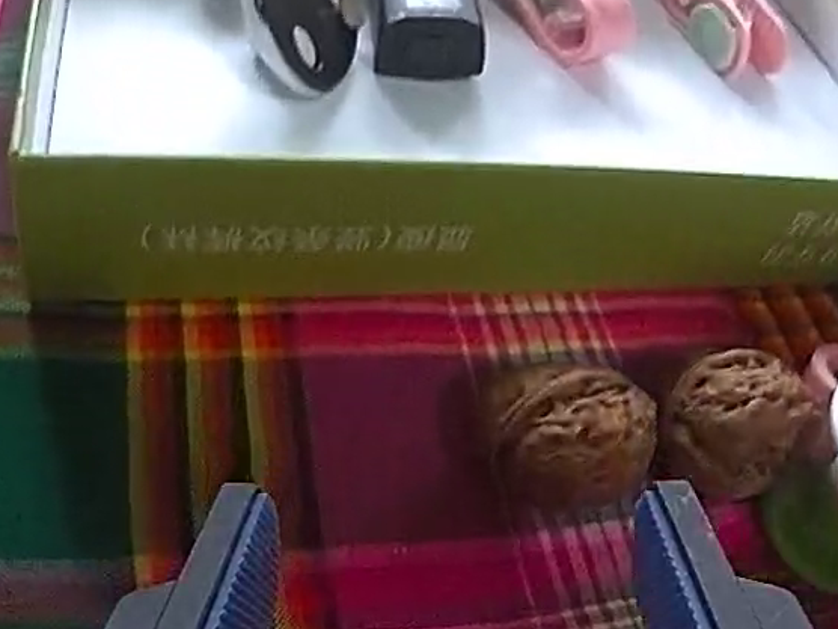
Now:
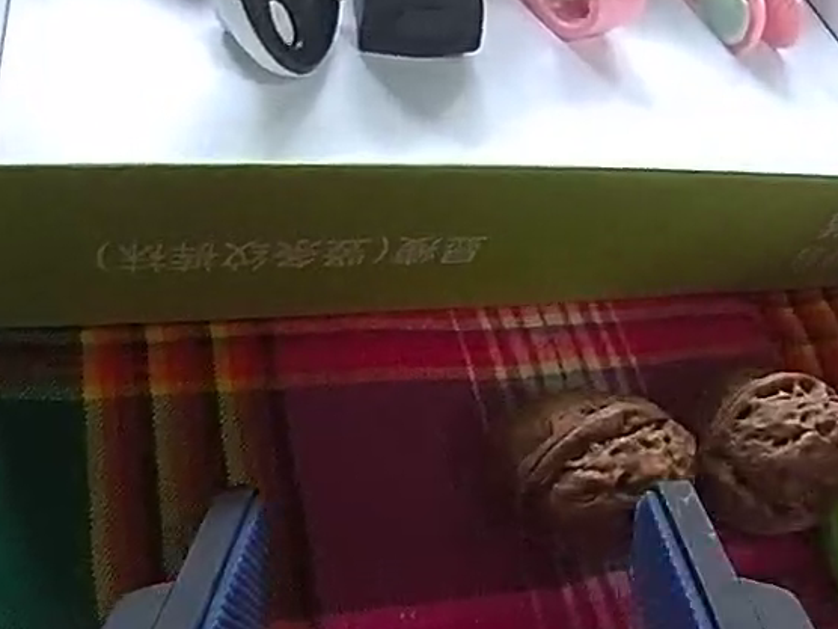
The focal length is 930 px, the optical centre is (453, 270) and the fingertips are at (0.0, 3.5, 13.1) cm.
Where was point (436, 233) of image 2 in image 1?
[432, 222]
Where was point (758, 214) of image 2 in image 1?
[730, 212]
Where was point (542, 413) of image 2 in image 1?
[516, 378]
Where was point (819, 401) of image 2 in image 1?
[769, 374]
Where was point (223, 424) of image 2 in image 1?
[247, 386]
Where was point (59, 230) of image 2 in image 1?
[109, 212]
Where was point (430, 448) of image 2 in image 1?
[424, 411]
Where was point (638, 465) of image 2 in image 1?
[597, 422]
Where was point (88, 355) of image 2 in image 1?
[132, 325]
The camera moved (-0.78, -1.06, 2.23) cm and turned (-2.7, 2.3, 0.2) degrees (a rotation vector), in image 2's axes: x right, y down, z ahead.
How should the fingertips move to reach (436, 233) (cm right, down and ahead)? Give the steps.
Match in image 1: (432, 222)
Lens distortion: small
Without the rotation = (432, 222) rotated by (2.7, -2.3, -0.2) degrees = (394, 178)
Parallax in y = 178 - 233 = -55 px
Pixels from centre = 178 - 270 = -92 px
Depth = (focal length × move down - pixels from centre × move ahead) / parallax = (930 × (-1.06) - (-92) × 2.23) / (-55) = (-985.8 - (-205.16)) / (-55) = -780.64 / (-55) = 14.2 cm
Right of the camera = (x - centre x) × depth / focal length = (436 - 453) × 14.2 / 930 = -0.3 cm
Down from the camera = (y - centre y) × depth / focal length = (233 - 270) × 14.2 / 930 = -0.6 cm
Offset = (right, down, depth) - fingertips = (-0.3, -0.6, 14.2) - (0.0, 3.5, 13.1) = (-0.3, -4.1, 1.1) cm
Between the fingers? no
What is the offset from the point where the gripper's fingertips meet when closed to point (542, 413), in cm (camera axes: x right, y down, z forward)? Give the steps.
Match in image 1: (516, 378)
Lens distortion: small
Without the rotation = (516, 378) rotated by (2.7, -2.3, -0.2) degrees = (479, 333)
Parallax in y = 333 - 413 = -80 px
Pixels from centre = 333 - 270 = 63 px
Depth = (focal length × move down - pixels from centre × move ahead) / parallax = (930 × (-1.06) - 63 × 2.23) / (-80) = (-985.8 - 140.49) / (-80) = -1126.29 / (-80) = 14.1 cm
Right of the camera = (x - centre x) × depth / focal length = (542 - 453) × 14.1 / 930 = 1.3 cm
Down from the camera = (y - centre y) × depth / focal length = (413 - 270) × 14.1 / 930 = 2.2 cm
Offset = (right, down, depth) - fingertips = (1.3, 2.2, 14.1) - (0.0, 3.5, 13.1) = (1.3, -1.3, 1.0) cm
Between the fingers? maybe
